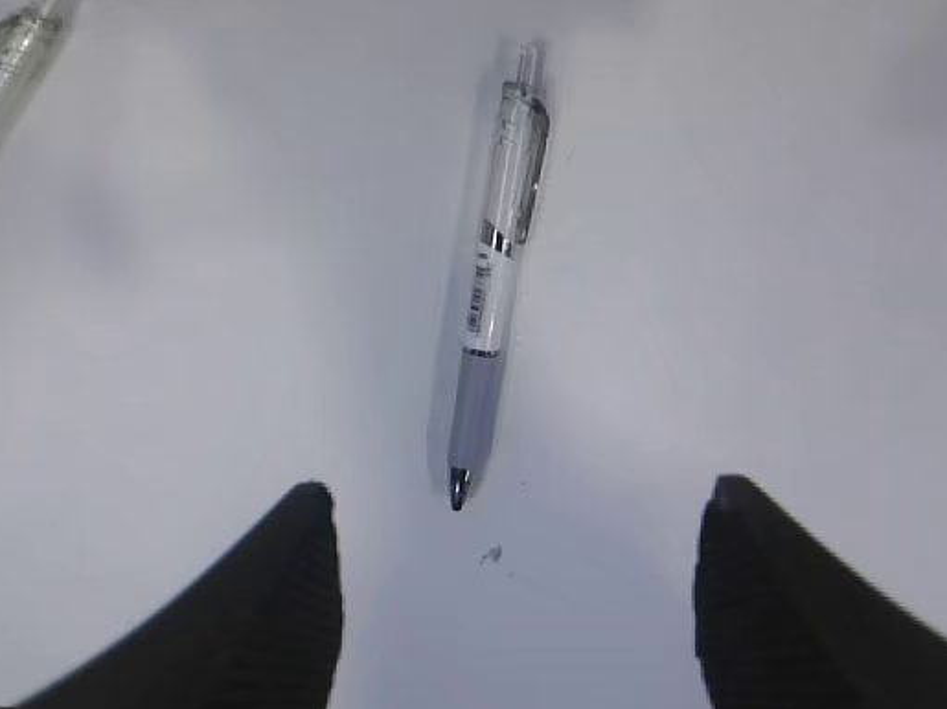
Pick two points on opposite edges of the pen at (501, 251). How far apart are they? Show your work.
Real size ≈ 14.9 cm
Edges: (458, 510), (536, 44)
Apparent size = √((536 - 458)² + (510 - 44)²) = 472 px
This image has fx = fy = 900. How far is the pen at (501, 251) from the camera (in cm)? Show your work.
Distance from the camera = focal length · real size / apparent size = 900 · 14.9 / 472 = 28.4 cm
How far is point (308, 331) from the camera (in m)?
0.292
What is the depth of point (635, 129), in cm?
28.0
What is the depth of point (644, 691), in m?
0.316
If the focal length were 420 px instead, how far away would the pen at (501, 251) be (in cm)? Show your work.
Distance from the camera = focal length · real size / apparent size = 420 · 14.9 / 472 = 13.3 cm
